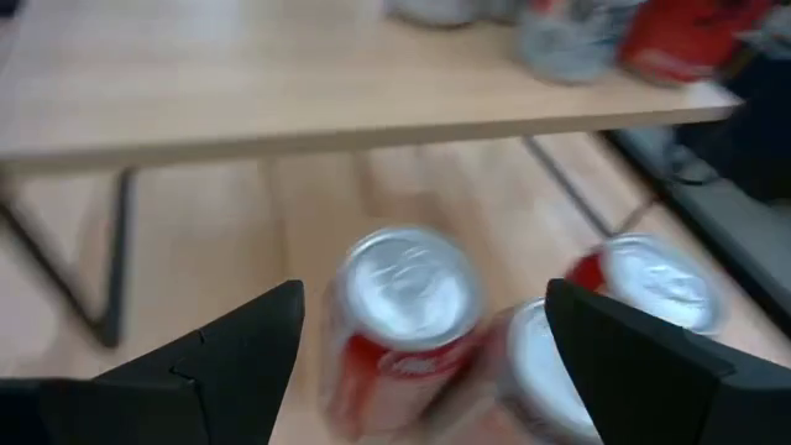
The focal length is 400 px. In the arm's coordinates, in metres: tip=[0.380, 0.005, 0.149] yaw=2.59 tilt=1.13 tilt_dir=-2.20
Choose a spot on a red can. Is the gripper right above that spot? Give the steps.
Red can: at (680, 43)
Where the gripper would land: (398, 370)
Gap right in the image ≈ 0.157 m
Gap up in the image ≈ 0.175 m
Image right, in the arm's axes = (cos(yaw), sin(yaw)) = (cos(2.59), sin(2.59)) = (-0.852, 0.524)
Image up, in the arm's axes = (-sin(yaw), cos(yaw)) = (-0.524, -0.852)
Move = gap right · image right + gap up · image up = 0.157 · (-0.852, 0.524) + 0.175 · (-0.524, -0.852) = (-0.225, -0.067) m
Goal = tip + move = (0.380, 0.005) + (-0.225, -0.067) = (0.155, -0.062) m
Length of the move = √((-0.225)² + (-0.067)²) = 0.235 m
Lined up (within 0.02 m)? 0.235 ≥ 0.02, so no
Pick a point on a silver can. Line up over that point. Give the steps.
Silver can: at (572, 30)
Where the gripper would land: (398, 370)
Gap right in the image ≈ 0.082 m
Gap up in the image ≈ 0.157 m
Image right, in the arm's axes = (cos(yaw), sin(yaw)) = (cos(2.59), sin(2.59)) = (-0.852, 0.524)
Image up, in the arm's axes = (-sin(yaw), cos(yaw)) = (-0.524, -0.852)
Move = gap right · image right + gap up · image up = 0.082 · (-0.852, 0.524) + 0.157 · (-0.524, -0.852) = (-0.152, -0.091) m
Goal = tip + move = (0.380, 0.005) + (-0.152, -0.091) = (0.228, -0.086) m
Length of the move = √((-0.152)² + (-0.091)²) = 0.177 m
Lined up to begin with (within 0.02 m)? 0.177 ≥ 0.02, so no
